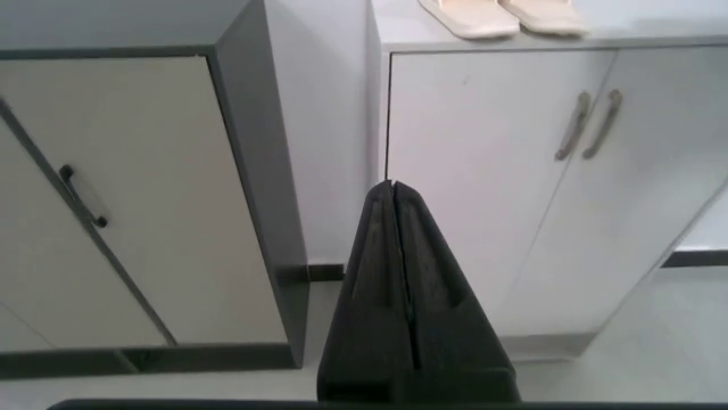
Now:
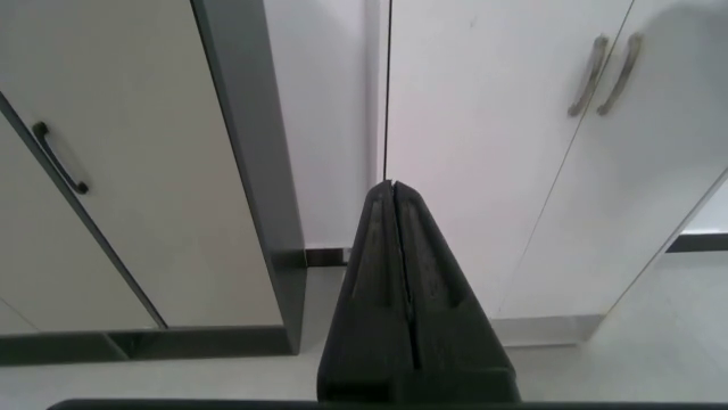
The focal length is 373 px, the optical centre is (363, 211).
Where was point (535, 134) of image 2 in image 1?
[525, 175]
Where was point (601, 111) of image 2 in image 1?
[586, 155]
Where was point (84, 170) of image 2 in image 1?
[104, 206]
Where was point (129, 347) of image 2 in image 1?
[139, 362]
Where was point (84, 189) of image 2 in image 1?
[104, 223]
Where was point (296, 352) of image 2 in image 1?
[299, 365]
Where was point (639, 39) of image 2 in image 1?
[620, 94]
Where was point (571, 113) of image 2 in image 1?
[558, 157]
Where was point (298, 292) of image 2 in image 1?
[302, 308]
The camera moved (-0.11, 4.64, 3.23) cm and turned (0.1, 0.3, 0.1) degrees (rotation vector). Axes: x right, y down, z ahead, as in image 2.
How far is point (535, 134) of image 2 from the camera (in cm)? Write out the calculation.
Match in image 1: (525, 175)
Lens distortion: small
With the camera's turn undone = (525, 175) rotated by (-0.1, -0.3, -0.1) degrees = (523, 175)
Disparity in y = 175 - 134 = 41 px
Pixels from centre = 175 - 211 = -36 px
Depth = (focal length * move down - pixels from centre * move ahead) / disparity = (373 * 4.64 - (-36) * 3.23) / 41 = (1730.72 - (-116.28)) / 41 = 1847 / 41 = 45.0 cm
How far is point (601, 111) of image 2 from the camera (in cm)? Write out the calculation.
Match in image 1: (586, 155)
Lens distortion: small
With the camera's turn undone = (586, 155) rotated by (-0.1, -0.3, -0.1) degrees = (583, 155)
Disparity in y = 155 - 111 = 44 px
Pixels from centre = 155 - 211 = -56 px
Depth = (focal length * move down - pixels from centre * move ahead) / disparity = (373 * 4.64 - (-56) * 3.23) / 44 = (1730.72 - (-180.88)) / 44 = 1911.6 / 44 = 43.4 cm
